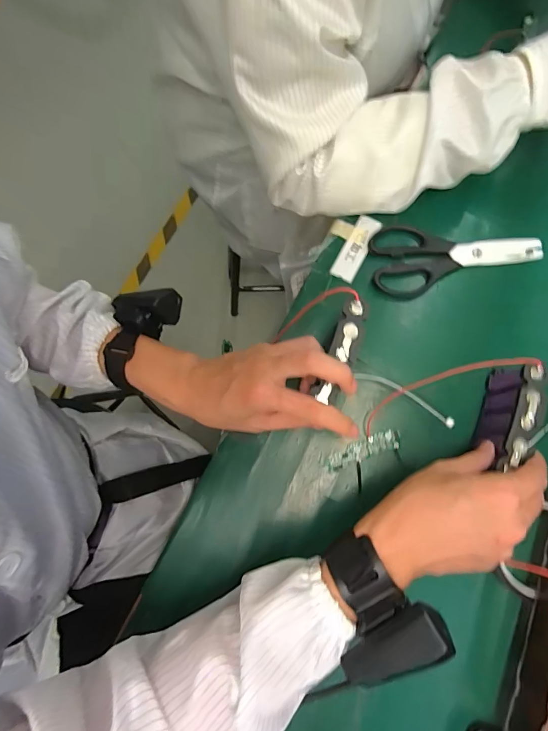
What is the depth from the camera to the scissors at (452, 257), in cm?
44.2
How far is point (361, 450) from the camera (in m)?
0.394
